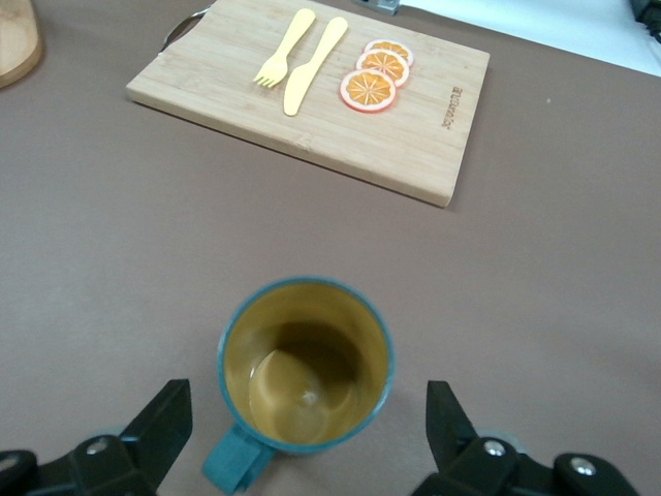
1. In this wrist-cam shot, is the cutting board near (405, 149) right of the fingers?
yes
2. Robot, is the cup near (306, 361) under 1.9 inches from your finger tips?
no
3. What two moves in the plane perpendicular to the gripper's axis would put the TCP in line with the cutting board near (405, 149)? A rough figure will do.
Go 8 centimeters to the right and 14 centimeters up.
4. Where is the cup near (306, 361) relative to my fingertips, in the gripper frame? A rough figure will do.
Using the gripper's own axes, the move from the fingertips to the cup near (306, 361) is 1 centimeter to the left, 2 centimeters down and 11 centimeters forward.
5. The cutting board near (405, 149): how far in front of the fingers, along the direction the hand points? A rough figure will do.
Something like 22 centimeters.
